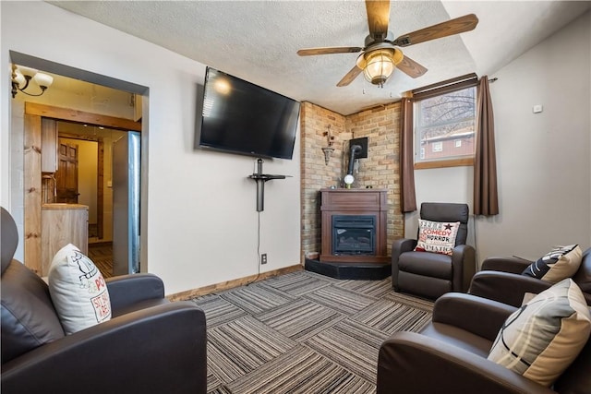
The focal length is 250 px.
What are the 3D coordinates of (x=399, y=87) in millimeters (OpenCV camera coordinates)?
(1367, -1446, 3354)

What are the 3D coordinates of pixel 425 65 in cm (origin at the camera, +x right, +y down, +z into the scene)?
(142, -144, 279)

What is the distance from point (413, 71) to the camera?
2227 mm

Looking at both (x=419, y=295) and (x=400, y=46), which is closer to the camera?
(x=400, y=46)

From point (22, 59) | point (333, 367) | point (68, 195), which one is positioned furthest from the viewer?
point (68, 195)

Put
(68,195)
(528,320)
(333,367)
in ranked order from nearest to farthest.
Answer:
(528,320) < (333,367) < (68,195)

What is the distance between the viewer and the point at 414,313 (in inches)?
94.7

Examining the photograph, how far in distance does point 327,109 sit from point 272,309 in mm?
3132

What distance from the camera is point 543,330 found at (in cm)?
74

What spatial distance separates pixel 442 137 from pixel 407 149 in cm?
46

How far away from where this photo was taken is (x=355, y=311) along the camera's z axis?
2.44 meters

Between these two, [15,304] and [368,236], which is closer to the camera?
[15,304]

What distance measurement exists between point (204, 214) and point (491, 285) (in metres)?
2.62

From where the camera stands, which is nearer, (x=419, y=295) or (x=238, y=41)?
(x=238, y=41)

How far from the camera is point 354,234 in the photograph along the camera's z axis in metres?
3.71

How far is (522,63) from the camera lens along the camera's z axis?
8.77 feet

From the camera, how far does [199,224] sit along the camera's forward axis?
9.24 feet

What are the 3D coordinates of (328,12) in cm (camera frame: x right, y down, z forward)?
(25, -143, 197)

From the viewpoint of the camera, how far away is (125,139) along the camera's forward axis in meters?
2.86

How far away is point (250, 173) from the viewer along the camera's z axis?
129 inches

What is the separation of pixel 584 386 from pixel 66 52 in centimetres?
335

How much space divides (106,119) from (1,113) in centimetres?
193

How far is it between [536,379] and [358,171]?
3727 mm
